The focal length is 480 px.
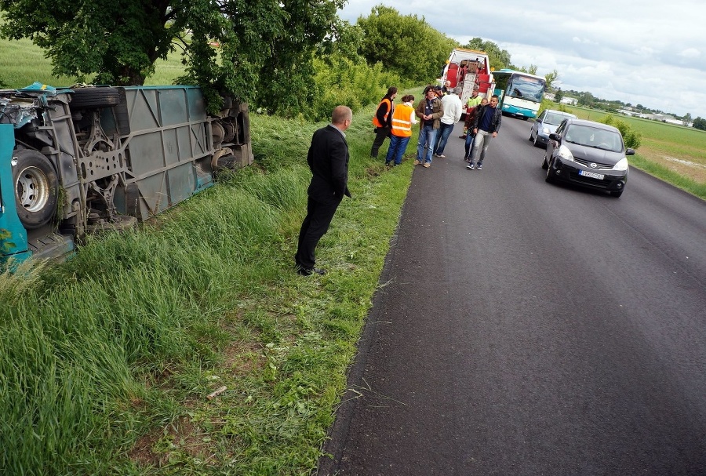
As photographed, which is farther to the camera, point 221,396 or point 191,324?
point 191,324

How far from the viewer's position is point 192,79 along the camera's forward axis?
9906 millimetres

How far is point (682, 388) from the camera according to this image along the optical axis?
452 cm

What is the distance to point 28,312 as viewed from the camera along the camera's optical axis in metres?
3.95

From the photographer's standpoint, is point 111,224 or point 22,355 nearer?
point 22,355

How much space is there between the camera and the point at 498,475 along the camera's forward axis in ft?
10.8

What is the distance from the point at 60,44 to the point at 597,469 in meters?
10.7

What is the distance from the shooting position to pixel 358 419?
368cm

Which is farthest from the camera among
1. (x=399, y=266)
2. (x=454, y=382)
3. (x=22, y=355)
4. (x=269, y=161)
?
(x=269, y=161)

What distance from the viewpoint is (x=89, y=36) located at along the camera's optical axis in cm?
888

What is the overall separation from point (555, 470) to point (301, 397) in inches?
76.2

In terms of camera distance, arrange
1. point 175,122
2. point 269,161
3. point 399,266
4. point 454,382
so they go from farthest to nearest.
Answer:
point 269,161 → point 175,122 → point 399,266 → point 454,382

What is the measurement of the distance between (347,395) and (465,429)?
961 mm

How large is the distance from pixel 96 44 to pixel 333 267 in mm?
6696

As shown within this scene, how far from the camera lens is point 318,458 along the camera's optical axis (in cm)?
326

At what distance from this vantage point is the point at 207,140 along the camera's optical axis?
1038 centimetres

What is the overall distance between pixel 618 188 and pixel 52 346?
1277 centimetres

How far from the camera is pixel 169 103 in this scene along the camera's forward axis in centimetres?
862

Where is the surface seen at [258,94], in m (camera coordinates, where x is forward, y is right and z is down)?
(10.77, -2.13, -3.24)

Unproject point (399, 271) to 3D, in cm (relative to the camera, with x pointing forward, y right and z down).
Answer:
(638, 63, 45)

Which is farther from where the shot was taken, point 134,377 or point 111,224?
point 111,224

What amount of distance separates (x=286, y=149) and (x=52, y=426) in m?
10.9

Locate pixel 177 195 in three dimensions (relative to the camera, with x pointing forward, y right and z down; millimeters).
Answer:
(9102, -3348, -809)
